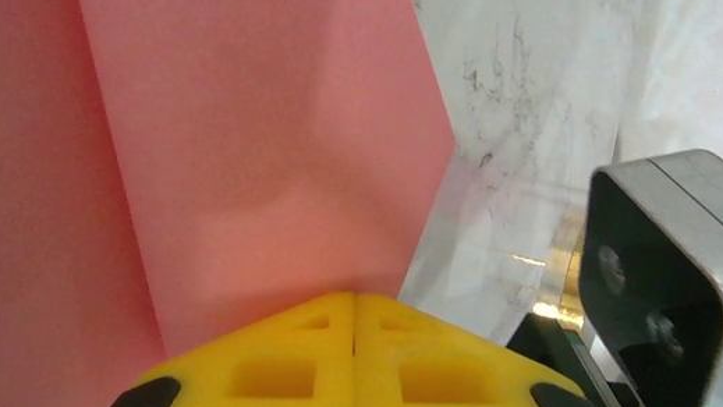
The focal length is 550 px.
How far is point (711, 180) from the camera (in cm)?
10.1
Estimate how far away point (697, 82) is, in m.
0.60
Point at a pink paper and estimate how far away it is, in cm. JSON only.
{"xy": [275, 110], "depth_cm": 7.9}
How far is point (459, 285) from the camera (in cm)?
23.4
